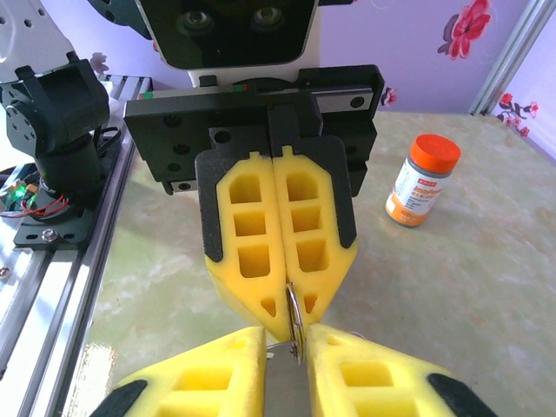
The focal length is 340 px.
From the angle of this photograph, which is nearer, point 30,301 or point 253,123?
point 253,123

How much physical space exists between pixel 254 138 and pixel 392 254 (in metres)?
0.320

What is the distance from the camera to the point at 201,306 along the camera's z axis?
0.321m

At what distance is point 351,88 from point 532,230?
0.459 metres

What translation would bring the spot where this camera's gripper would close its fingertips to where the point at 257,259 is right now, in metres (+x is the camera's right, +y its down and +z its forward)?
(-0.009, -0.020, 0.021)

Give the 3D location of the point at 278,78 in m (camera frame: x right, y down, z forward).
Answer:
(-0.001, -0.055, 0.142)

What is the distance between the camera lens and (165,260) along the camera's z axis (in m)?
0.354

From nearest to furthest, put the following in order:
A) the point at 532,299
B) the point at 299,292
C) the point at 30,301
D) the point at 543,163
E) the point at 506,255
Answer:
the point at 299,292, the point at 30,301, the point at 532,299, the point at 506,255, the point at 543,163

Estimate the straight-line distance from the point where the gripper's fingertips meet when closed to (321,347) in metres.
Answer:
0.019

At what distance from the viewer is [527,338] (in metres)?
0.339

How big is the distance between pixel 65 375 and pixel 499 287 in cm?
44.0

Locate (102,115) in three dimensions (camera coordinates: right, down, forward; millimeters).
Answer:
(-187, -98, 352)

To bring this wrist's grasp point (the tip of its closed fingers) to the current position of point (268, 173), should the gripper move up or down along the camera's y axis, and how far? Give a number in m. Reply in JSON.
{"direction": "up", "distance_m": 0.049}

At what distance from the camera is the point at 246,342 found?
8.0 centimetres

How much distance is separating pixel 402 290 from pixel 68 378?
0.319 metres

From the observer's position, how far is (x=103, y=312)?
0.306 metres

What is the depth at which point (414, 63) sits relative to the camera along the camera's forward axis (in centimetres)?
70.1

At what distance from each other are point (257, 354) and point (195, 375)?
0.046 feet

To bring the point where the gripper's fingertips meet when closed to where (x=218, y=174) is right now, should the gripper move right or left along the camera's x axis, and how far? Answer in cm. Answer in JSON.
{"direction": "left", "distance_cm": 2.3}

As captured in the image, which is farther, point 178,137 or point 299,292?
point 178,137

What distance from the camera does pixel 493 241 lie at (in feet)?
1.428

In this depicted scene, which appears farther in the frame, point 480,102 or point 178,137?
point 480,102

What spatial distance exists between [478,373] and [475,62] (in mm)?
662

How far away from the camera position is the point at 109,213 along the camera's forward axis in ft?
1.285

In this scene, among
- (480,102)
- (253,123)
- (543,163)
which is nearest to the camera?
(253,123)

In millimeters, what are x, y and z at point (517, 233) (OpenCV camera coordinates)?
(320, 33, 452)

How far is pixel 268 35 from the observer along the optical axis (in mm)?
100
